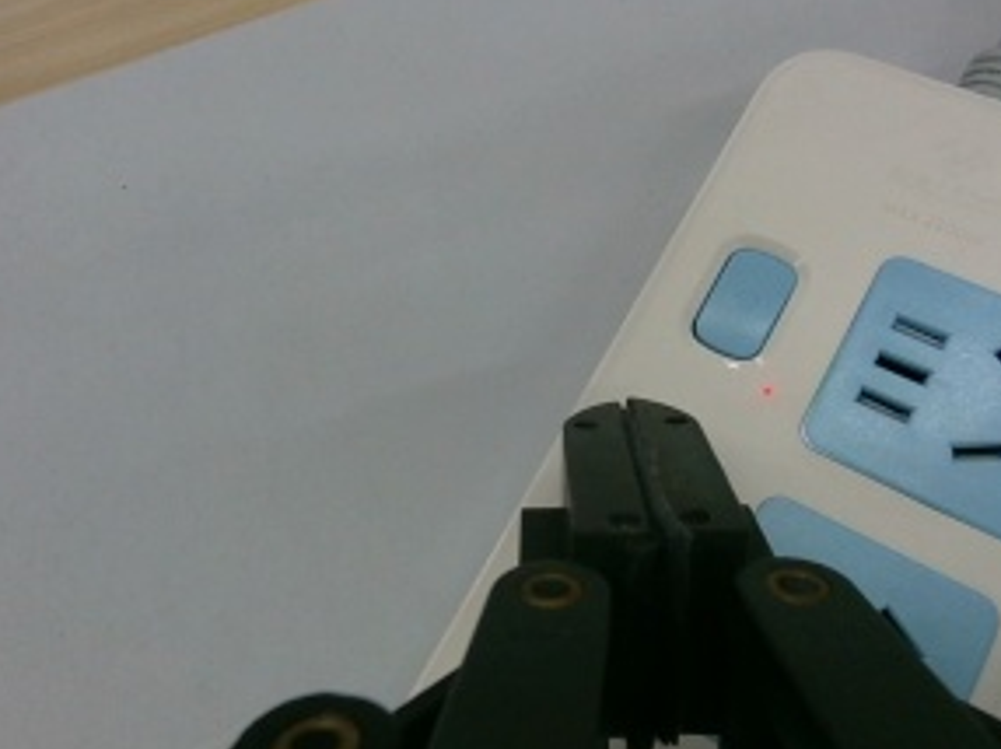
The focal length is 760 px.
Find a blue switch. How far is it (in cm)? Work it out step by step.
Position in the image: (743, 302)
Edges: (717, 353), (771, 254)
Size in the image = sqrt((771 - 717)^2 + (353 - 254)^2) = 113 px
Physical size: about 1.8 cm
Depth = focal length * physical size / size in the image = 760 * 1.8 / 113 = 12.1 cm
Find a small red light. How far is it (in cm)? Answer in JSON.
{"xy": [768, 393], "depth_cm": 11.2}
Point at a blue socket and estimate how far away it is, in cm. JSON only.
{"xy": [957, 393], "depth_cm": 10.7}
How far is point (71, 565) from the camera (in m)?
0.153
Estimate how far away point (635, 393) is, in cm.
11.6
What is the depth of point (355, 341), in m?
0.159
